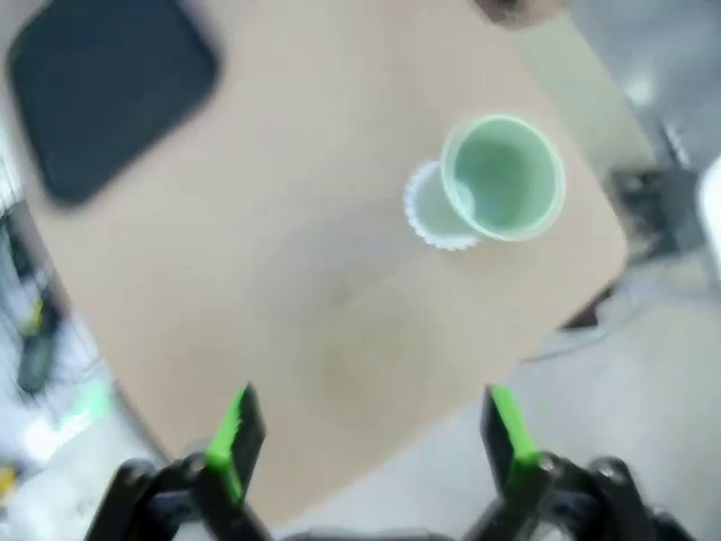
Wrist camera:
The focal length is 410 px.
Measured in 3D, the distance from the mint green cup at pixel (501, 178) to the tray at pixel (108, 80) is 44.6 cm.
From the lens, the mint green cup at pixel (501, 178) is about 32.6 cm away.
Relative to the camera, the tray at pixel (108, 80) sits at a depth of 37.1 cm.
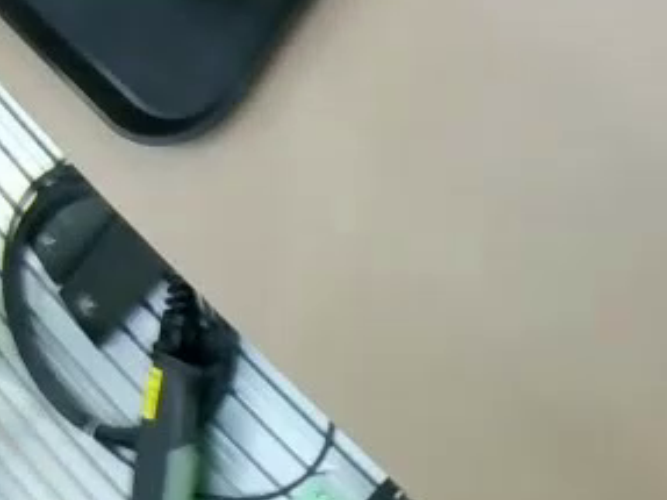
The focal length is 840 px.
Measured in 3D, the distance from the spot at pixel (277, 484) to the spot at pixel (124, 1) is 35.3 cm.
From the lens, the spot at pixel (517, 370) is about 36.5 cm away.
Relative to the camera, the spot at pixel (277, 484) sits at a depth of 59.9 cm.
